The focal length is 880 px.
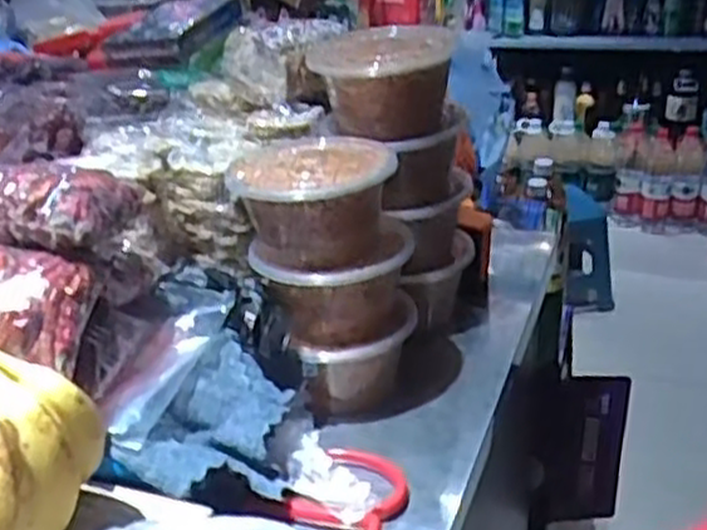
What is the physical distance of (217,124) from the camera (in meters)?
0.693

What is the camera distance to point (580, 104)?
2.741 metres

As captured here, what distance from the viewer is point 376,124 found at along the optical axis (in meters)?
0.632

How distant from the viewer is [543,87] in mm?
2673

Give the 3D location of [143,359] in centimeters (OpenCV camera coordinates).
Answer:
(-13.3, 6.0, 55.5)

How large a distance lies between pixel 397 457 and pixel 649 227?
212.3 centimetres

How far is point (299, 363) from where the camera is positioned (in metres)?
0.582

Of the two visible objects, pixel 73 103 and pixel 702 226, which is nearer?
pixel 73 103

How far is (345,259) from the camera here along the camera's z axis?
23.14 inches

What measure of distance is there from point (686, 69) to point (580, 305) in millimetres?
801

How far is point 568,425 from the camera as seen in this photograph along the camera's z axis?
993 millimetres

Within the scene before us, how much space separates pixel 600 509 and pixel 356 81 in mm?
660

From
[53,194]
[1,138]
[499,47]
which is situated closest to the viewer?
[53,194]

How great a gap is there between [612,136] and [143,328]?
84.73 inches

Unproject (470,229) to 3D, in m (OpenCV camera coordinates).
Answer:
(0.098, -0.030, 0.737)

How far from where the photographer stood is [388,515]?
515mm

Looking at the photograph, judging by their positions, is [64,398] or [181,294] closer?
[64,398]

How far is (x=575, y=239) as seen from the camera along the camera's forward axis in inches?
88.59

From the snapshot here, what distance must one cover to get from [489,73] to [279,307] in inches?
26.13

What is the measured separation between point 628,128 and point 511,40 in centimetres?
50.4

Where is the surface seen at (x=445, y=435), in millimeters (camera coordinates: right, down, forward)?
(61, 114, 586)

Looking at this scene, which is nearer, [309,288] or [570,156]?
[309,288]

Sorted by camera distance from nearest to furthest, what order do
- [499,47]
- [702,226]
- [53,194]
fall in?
[53,194] → [702,226] → [499,47]
